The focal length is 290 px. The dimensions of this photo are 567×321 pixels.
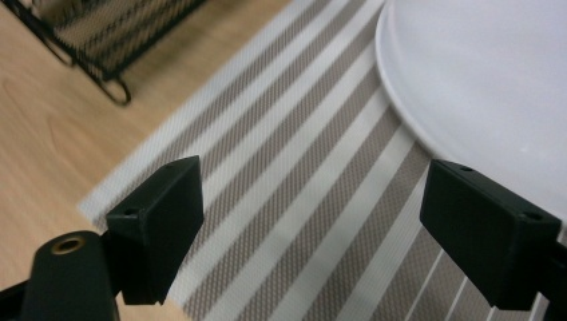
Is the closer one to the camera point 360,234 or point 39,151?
point 360,234

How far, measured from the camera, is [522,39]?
0.177m

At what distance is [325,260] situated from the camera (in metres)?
0.133

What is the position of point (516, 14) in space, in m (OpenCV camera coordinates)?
(0.150, -0.094, 0.186)

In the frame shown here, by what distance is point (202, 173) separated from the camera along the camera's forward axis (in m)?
0.160

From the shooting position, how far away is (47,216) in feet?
0.512

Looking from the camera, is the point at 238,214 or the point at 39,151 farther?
the point at 39,151

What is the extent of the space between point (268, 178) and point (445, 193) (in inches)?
3.51

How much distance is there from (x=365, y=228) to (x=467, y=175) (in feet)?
0.215

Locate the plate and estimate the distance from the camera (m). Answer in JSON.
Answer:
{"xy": [482, 74], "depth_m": 0.168}

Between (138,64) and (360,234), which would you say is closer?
(360,234)

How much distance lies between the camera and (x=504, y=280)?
0.216ft

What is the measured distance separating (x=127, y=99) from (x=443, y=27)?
20.8 cm

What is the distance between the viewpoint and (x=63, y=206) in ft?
0.518

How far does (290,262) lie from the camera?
0.134m

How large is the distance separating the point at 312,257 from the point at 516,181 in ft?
0.321

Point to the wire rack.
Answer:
(100,34)

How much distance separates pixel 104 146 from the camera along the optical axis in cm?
17.4

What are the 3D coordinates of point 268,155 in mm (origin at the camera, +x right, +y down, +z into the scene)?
(-8, -2, 161)
